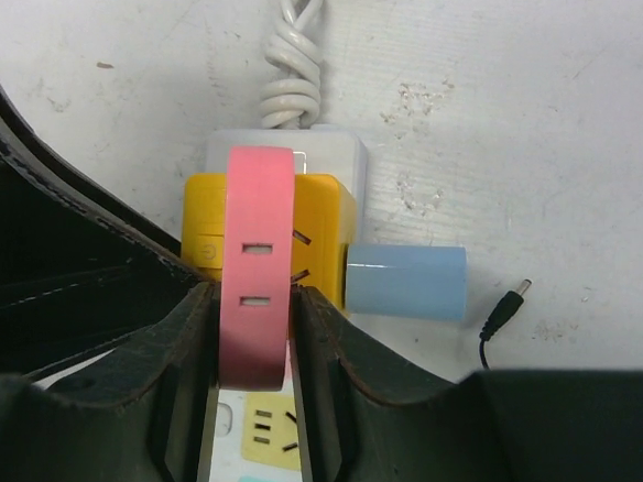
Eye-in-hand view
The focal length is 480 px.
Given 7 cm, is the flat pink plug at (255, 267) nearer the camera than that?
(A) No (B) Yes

(A)

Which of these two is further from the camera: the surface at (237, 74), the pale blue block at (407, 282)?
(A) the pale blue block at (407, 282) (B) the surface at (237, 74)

(B)

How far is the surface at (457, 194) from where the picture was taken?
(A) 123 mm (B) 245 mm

(B)

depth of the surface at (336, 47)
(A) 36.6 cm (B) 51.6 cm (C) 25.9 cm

(C)

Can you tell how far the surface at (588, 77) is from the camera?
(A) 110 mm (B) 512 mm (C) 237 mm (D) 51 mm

(C)

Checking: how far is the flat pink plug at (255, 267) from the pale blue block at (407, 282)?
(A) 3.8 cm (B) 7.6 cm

(B)

